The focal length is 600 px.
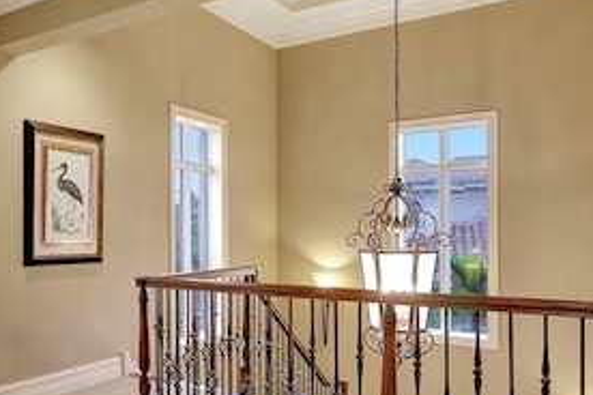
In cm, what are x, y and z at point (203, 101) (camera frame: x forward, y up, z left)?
(564, 90, 90)

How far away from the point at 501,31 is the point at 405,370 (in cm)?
324

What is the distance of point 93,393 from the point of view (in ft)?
13.1

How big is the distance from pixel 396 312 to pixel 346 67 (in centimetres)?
417

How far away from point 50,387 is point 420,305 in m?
2.65

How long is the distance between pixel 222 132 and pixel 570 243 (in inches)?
125

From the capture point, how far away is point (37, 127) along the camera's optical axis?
383 centimetres

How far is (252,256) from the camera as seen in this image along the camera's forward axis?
633cm

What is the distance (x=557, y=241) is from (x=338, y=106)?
2385mm

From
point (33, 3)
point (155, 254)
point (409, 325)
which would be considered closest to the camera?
point (409, 325)

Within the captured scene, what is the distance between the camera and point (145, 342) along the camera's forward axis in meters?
3.19

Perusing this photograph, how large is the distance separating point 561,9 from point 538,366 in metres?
3.06

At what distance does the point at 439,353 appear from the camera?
5.73 m

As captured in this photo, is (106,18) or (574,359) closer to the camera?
(106,18)

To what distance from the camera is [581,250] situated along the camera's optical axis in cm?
563

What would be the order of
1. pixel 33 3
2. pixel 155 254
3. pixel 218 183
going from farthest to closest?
pixel 218 183 > pixel 155 254 > pixel 33 3

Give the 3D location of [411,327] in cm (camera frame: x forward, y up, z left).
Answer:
(285, -59, -49)

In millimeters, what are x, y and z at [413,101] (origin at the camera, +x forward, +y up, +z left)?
(6236, 906, -1056)

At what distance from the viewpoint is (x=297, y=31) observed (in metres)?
6.73

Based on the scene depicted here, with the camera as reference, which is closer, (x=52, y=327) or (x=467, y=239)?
(x=52, y=327)

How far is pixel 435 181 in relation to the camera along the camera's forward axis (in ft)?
20.5

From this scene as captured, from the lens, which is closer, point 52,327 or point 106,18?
point 106,18

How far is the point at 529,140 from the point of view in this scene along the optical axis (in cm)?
584
